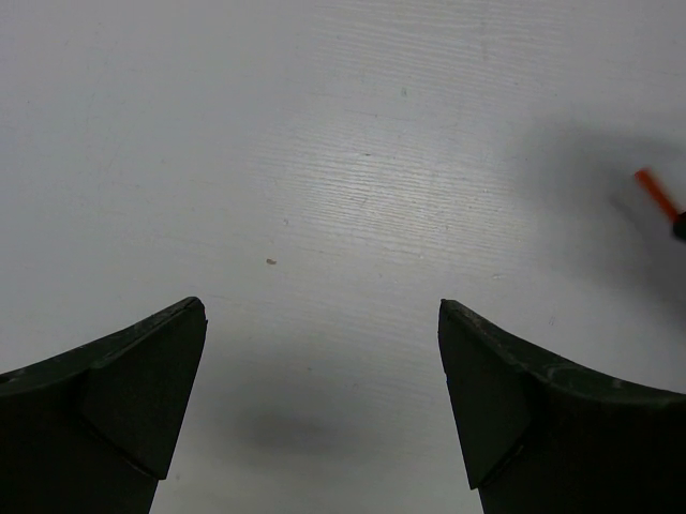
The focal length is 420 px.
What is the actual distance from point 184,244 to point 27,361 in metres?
0.144

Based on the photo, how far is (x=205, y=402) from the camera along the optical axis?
296mm

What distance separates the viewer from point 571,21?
297 millimetres

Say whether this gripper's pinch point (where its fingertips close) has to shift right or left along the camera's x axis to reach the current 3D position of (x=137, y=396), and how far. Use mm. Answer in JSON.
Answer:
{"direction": "left", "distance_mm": 42}

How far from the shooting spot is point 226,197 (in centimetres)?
30.0

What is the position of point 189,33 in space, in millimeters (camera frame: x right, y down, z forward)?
(-107, -166, 305)

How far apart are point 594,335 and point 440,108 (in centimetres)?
19.2

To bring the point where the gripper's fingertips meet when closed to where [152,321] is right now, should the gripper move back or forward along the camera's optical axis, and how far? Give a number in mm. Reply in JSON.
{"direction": "back", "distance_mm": 33}

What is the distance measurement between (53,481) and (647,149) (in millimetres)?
367

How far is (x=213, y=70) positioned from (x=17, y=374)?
0.277m

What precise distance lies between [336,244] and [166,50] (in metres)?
0.189

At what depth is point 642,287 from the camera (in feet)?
0.951

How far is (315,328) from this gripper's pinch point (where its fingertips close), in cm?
14.9

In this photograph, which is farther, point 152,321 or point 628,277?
point 628,277

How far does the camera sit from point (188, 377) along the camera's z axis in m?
0.133

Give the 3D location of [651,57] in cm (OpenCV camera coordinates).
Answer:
(22.4, -14.4, 29.5)

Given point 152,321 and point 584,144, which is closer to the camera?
point 152,321

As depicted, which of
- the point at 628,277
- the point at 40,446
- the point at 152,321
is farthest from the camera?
the point at 628,277

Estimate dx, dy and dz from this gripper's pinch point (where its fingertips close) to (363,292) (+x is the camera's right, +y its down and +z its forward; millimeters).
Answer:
(26, 6, 146)

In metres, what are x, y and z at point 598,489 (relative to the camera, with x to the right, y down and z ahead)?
(0.040, 0.034, 0.062)

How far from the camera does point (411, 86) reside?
0.299m

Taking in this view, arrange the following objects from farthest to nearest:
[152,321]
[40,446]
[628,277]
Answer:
[628,277], [152,321], [40,446]

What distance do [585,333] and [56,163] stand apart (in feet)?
1.306

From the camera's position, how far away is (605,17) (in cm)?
29.7

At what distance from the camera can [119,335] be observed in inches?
4.14

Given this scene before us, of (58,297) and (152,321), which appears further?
(58,297)

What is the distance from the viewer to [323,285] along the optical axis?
296 mm
